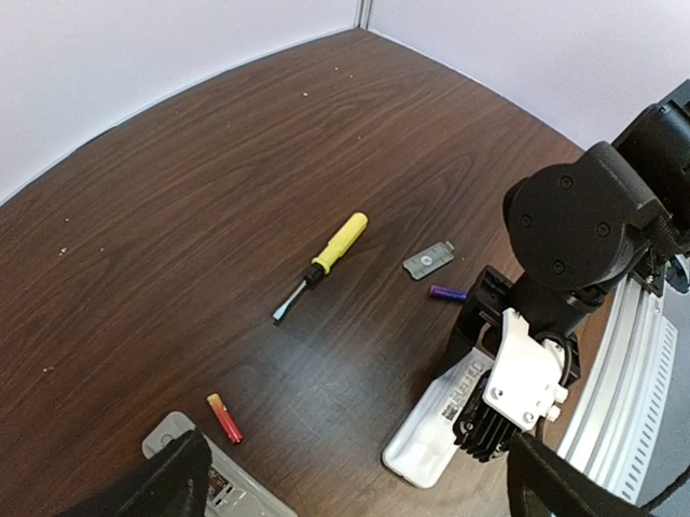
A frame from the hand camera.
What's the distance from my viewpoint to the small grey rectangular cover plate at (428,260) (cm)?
Roughly 37.8cm from the viewpoint.
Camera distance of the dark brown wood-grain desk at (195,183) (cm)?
Estimated at 39.9cm.
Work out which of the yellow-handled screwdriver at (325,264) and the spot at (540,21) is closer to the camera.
The yellow-handled screwdriver at (325,264), it seems.
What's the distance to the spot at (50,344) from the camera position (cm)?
I'd estimate 26.8cm.
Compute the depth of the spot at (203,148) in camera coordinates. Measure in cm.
43.3cm, roughly.
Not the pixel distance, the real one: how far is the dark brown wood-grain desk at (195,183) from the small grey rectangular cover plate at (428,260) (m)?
Around 0.285m, point to point.
